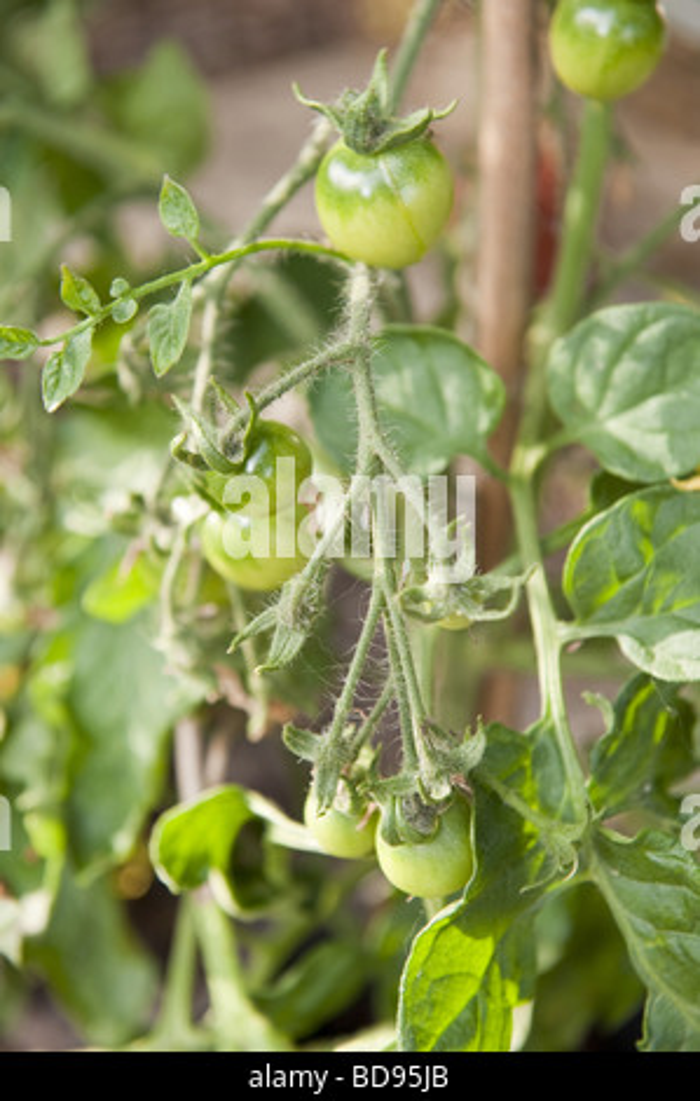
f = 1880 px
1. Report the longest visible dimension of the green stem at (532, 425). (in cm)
I'd guess 16.5 cm.
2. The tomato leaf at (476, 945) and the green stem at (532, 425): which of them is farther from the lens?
I'd go with the green stem.
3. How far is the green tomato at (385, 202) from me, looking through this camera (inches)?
Maybe 13.3 in.
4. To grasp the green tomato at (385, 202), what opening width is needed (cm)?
2.5 cm
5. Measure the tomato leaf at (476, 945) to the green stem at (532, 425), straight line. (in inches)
approx 5.6 in
